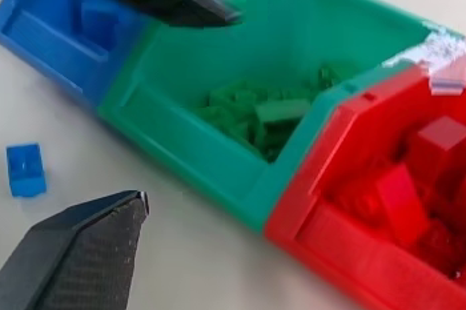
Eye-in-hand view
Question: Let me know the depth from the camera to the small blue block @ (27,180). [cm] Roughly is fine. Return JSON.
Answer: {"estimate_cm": 26}

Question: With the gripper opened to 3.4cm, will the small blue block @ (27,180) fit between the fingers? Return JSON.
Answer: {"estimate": true}

